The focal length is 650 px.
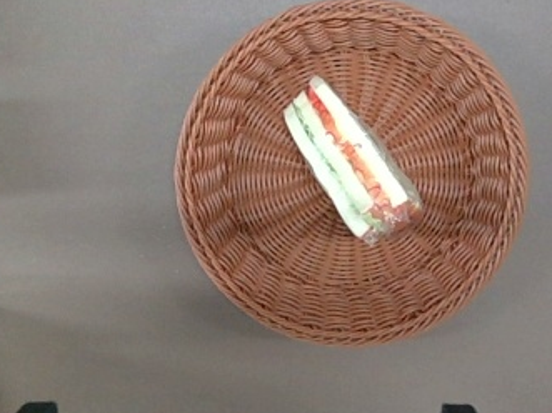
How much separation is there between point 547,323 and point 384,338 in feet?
0.55

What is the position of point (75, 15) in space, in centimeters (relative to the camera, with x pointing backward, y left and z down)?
(-58.2, 17.7, -17.0)

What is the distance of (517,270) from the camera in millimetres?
596

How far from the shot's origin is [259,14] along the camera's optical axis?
57.0 cm

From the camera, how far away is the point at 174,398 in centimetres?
64.3

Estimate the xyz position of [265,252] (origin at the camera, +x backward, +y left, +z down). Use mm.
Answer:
(-595, 8, 42)

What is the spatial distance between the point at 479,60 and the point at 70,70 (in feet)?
1.17

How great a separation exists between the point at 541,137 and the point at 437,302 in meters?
0.18

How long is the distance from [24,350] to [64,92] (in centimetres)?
25.6

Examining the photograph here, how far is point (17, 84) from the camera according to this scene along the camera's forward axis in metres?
0.60

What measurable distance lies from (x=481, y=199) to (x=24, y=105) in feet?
1.38

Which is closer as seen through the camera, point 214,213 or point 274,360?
point 214,213

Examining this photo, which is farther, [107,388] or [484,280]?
[107,388]

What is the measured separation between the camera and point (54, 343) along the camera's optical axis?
641mm

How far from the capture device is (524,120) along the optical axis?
571 mm

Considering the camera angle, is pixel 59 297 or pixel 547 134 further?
pixel 59 297

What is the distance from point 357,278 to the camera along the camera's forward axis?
59.4 centimetres

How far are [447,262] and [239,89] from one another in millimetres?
238

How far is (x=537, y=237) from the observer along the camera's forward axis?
0.59 metres

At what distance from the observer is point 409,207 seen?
1.542 feet

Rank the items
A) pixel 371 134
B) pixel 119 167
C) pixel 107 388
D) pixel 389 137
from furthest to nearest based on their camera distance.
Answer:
1. pixel 107 388
2. pixel 119 167
3. pixel 389 137
4. pixel 371 134

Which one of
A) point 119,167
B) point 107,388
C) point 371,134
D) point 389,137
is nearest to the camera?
point 371,134

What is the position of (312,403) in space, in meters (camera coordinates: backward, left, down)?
(-0.634, -0.037, 0.194)
